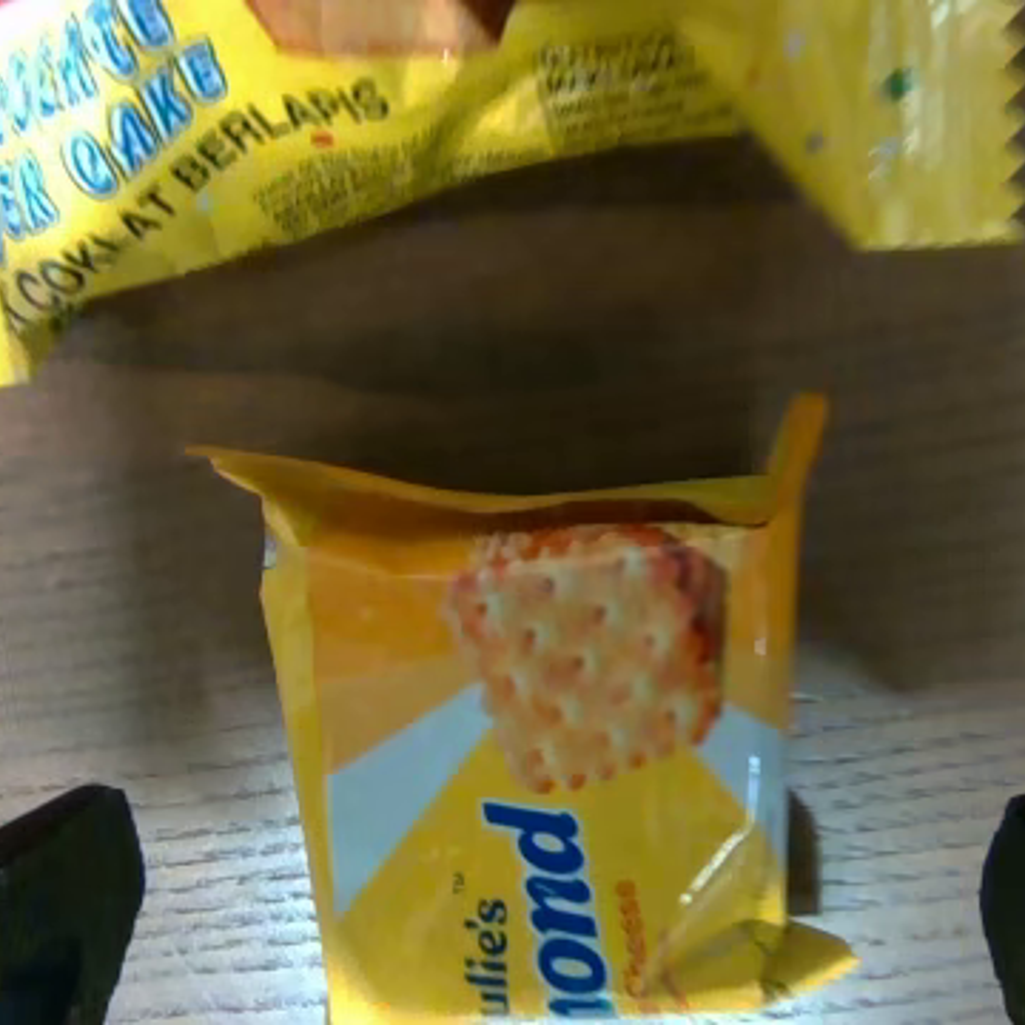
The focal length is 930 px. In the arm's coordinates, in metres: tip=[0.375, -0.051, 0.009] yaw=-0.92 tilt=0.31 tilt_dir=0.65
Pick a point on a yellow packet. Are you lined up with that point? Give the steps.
Yellow packet: pixel (533, 642)
Going straight down, the gripper lands at: (545, 840)
Error right in the image ≈ -0.001 m
Error up in the image ≈ 0.023 m
Image right, in the arm's axes = (cos(yaw), sin(yaw)) = (cos(-0.92), sin(-0.92)) = (0.606, -0.796)
Image up, in the arm's axes = (-sin(yaw), cos(yaw)) = (0.796, 0.606)
Move = error right × image right + error up × image up = -0.001 × (0.606, -0.796) + 0.023 × (0.796, 0.606) = (0.018, 0.015) m
New position = tip + move = (0.375, -0.051) + (0.018, 0.015) = (0.393, -0.036) m
Distance to move = √(0.018² + 0.015²) = 0.023 m
Lined up (within 0.02 m)? 0.023 ≥ 0.02, so no
